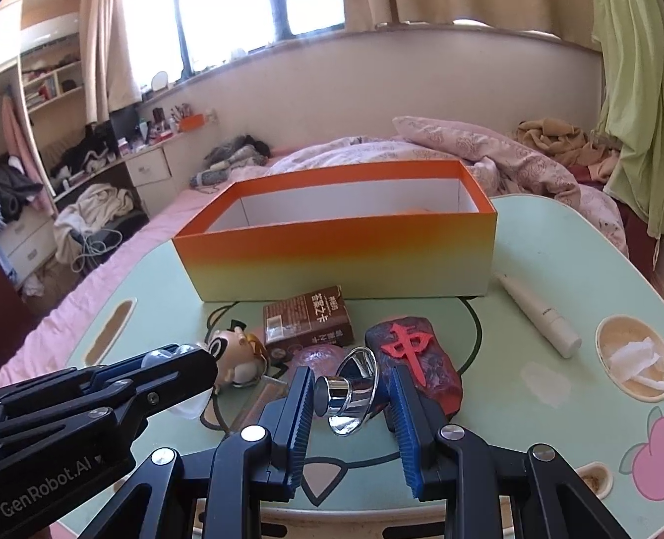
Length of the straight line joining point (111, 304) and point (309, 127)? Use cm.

128.9 centimetres.

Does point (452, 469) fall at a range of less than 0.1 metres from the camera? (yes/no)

Yes.

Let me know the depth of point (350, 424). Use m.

0.109 metres.

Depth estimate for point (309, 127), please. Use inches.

53.3 inches.

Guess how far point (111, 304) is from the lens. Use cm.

29.4 centimetres.

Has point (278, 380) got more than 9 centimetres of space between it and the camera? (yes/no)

Yes.

